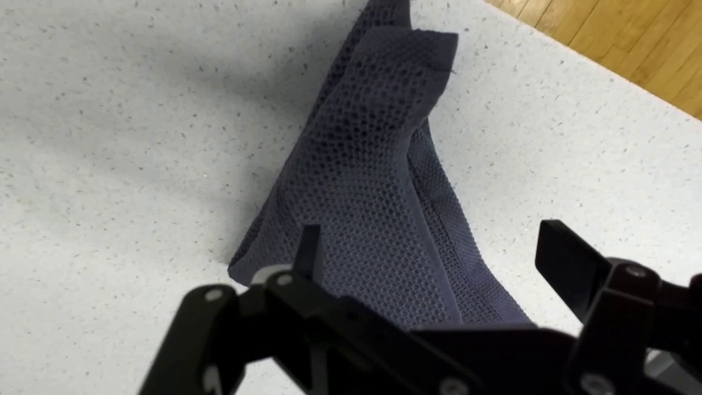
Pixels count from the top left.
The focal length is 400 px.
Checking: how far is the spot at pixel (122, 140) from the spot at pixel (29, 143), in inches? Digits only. 2.2
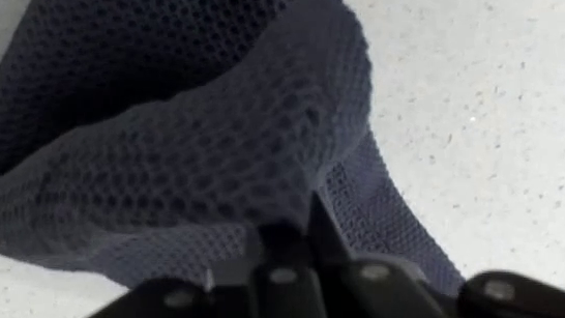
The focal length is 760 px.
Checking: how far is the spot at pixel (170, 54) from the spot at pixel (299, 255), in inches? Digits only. 5.5
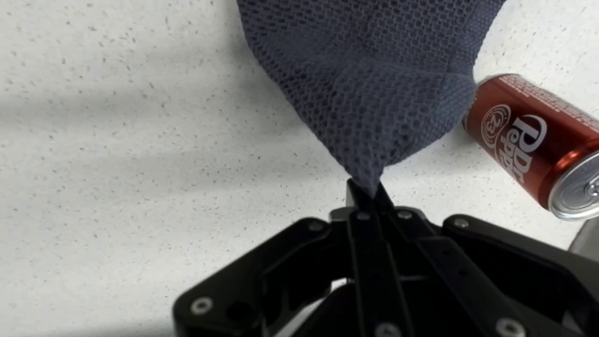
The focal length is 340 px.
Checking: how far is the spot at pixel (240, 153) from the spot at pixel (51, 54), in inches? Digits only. 5.4
